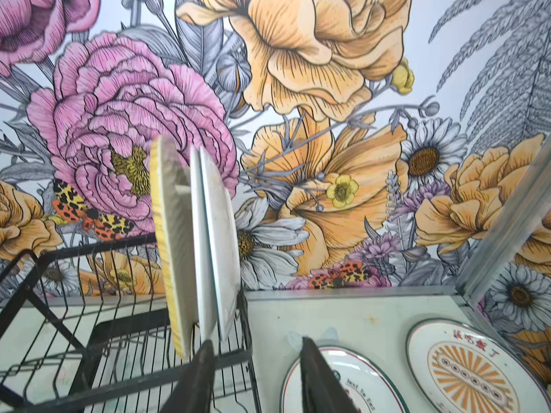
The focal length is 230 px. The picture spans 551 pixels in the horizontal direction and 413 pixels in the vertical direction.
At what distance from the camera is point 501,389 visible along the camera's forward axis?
1.329 ft

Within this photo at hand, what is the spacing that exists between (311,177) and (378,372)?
13.37 inches

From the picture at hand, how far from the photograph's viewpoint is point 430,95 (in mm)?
386

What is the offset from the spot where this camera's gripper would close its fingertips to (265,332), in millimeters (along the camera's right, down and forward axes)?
(-14, 194, 385)

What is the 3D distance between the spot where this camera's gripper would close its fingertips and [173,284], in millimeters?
98

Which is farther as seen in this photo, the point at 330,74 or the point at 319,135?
the point at 319,135

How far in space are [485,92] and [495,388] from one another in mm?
453

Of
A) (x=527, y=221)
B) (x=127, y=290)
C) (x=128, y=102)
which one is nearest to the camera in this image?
(x=128, y=102)

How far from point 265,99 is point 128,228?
14.45 inches

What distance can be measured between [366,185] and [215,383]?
43.1cm

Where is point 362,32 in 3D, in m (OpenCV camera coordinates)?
(0.116, -0.221, 0.339)

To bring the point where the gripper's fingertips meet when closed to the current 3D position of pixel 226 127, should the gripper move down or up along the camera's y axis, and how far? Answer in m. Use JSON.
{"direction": "up", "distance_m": 0.176}

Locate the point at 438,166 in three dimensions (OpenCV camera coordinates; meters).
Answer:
(0.291, -0.066, 0.445)

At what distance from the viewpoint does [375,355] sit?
17.66 inches

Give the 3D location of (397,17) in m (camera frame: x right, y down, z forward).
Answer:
(0.160, -0.234, 0.335)

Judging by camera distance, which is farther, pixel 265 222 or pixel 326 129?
pixel 265 222

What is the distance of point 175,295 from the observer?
0.543ft

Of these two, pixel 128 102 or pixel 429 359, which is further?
pixel 429 359

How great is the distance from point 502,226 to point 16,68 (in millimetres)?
889

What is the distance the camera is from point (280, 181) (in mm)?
437

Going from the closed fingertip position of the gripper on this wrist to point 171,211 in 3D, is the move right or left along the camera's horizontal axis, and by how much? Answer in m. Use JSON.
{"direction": "left", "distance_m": 0.066}

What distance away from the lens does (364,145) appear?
1.366 feet

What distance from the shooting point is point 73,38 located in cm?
31.0

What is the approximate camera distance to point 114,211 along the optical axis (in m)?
0.44

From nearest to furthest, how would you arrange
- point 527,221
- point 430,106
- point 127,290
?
point 430,106
point 527,221
point 127,290

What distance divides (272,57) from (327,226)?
12.12 inches

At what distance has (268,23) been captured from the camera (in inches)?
12.75
